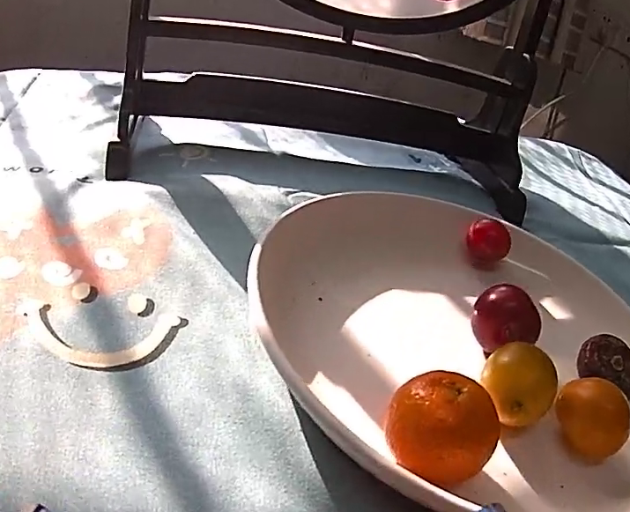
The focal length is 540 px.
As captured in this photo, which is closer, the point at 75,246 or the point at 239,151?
the point at 75,246

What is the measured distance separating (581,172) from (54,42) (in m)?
0.93

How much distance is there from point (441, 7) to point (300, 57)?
2.046 ft

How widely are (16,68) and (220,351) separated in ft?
3.13

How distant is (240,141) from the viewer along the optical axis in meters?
0.48

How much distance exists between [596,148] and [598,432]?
1.23 meters

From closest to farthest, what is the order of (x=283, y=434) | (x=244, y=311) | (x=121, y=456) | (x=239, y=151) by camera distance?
(x=121, y=456) → (x=283, y=434) → (x=244, y=311) → (x=239, y=151)

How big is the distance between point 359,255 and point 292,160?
6.18 inches

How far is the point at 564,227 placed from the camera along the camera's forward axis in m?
0.48

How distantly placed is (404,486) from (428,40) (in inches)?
41.91

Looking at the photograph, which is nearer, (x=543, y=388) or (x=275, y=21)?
(x=543, y=388)

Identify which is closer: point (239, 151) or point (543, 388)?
point (543, 388)

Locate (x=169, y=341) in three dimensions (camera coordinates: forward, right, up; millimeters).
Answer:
(247, -69, -39)

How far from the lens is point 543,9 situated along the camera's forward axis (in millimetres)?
442

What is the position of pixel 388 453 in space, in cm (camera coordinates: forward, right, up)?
(21.2, 3.1, -8.0)

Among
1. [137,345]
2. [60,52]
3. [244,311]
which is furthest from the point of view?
[60,52]

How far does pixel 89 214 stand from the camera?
319 millimetres

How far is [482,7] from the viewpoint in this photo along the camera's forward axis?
1.372ft

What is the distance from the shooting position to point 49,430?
186mm

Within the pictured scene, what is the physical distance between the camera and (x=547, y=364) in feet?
0.77

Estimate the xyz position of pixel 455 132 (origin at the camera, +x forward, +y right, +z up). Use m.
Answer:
(0.503, 0.136, 0.122)

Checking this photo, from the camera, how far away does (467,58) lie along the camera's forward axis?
43.11 inches

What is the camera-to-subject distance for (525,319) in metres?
0.27
